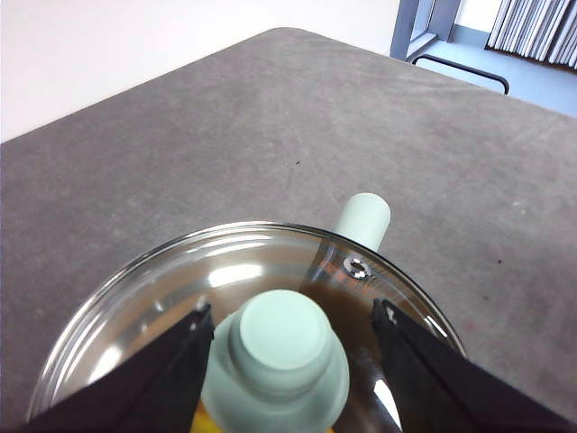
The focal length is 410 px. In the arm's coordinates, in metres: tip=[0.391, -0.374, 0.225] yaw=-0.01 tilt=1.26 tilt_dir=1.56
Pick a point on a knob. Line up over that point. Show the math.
Knob: at (279, 356)
Where the gripper would land: (298, 319)
Gap right in the image ≈ -0.005 m
Gap up in the image ≈ -0.012 m
Image right, in the arm's axes = (cos(yaw), sin(yaw)) = (cos(-0.01), sin(-0.01)) = (1.000, -0.010)
Image up, in the arm's axes = (-sin(yaw), cos(yaw)) = (0.010, 1.000)
Move = gap right × image right + gap up × image up = -0.005 × (1.000, -0.010) + (-0.012) × (0.010, 1.000) = (-0.005, -0.012) m
New position = tip + move = (0.391, -0.374) + (-0.005, -0.012) = (0.386, -0.386) m
Length of the move = √((-0.005)² + (-0.012)²) = 0.013 m
Lined up before the move (within 0.02 m)? 0.013 < 0.02, so yes
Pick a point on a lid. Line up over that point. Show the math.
Lid: at (180, 280)
Where the gripper would land: (298, 319)
Gap right in the image ≈ -0.051 m
Gap up in the image ≈ 0.047 m
Image right, in the arm's axes = (cos(yaw), sin(yaw)) = (cos(-0.01), sin(-0.01)) = (1.000, -0.010)
Image up, in the arm's axes = (-sin(yaw), cos(yaw)) = (0.010, 1.000)
Move = gap right × image right + gap up × image up = -0.051 × (1.000, -0.010) + 0.047 × (0.010, 1.000) = (-0.051, 0.048) m
New position = tip + move = (0.391, -0.374) + (-0.051, 0.048) = (0.340, -0.326) m
Length of the move = √((-0.051)² + 0.048²) = 0.070 m
Lined up before the move (within 0.02 m)? 0.070 ≥ 0.02, so no
